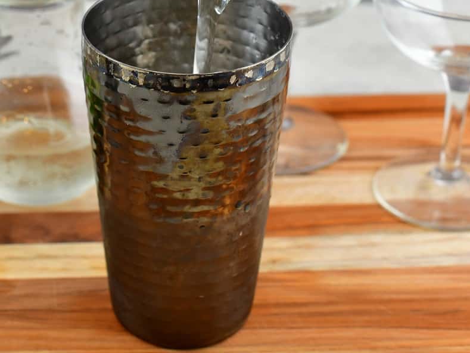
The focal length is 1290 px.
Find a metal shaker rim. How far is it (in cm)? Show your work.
Pixel: (189, 77)
Edges: (84, 48), (287, 59)
Apparent size = √((287 - 84)² + (59 - 48)²) = 203 px
Real size ≈ 8.7 cm
Depth = focal length · real size / apparent size = 1290 · 8.7 / 203 = 55.3 cm
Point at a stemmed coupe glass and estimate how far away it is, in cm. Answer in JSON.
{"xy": [308, 5], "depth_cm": 75.6}
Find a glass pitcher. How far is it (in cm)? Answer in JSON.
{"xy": [21, 71], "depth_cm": 70.0}
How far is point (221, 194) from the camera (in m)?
0.578
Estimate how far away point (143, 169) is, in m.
0.571
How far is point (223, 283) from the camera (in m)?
0.607
